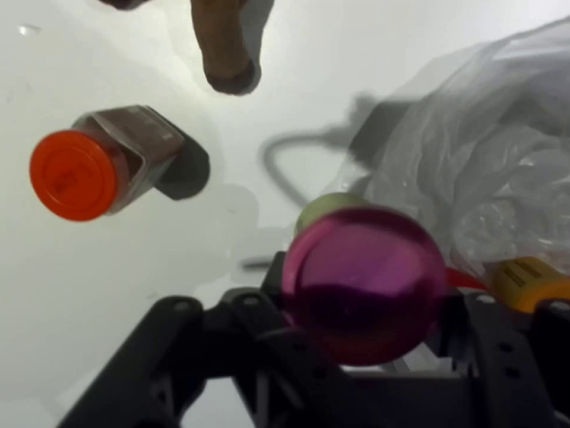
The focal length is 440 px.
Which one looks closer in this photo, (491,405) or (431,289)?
(491,405)

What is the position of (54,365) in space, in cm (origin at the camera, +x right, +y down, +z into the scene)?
(-20.1, 13.2, 37.2)

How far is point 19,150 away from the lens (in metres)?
0.312

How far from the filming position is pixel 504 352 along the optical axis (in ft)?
0.317

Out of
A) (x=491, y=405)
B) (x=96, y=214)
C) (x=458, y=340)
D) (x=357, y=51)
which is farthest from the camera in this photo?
(x=357, y=51)

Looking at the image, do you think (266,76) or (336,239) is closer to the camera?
(336,239)

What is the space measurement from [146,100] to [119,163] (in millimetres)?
101

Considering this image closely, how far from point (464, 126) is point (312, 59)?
0.103 m

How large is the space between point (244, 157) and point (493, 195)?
168 millimetres

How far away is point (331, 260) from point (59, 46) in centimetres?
25.8

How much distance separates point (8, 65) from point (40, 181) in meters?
0.146

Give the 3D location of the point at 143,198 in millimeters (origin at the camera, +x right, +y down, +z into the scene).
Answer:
(-105, -11, 317)

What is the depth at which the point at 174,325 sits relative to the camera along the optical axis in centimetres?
10.9

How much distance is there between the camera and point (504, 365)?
0.302 ft

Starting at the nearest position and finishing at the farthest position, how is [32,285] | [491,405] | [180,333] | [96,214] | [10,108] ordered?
[491,405] → [180,333] → [96,214] → [10,108] → [32,285]

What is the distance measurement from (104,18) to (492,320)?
28.6 cm

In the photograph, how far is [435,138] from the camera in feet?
0.814

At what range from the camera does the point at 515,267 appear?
297mm

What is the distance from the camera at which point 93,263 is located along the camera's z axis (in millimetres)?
337

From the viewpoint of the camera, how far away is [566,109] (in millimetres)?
236

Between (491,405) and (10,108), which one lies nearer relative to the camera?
(491,405)

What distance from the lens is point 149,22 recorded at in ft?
0.922

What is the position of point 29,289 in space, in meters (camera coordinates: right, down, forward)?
(-0.210, 0.062, 0.348)
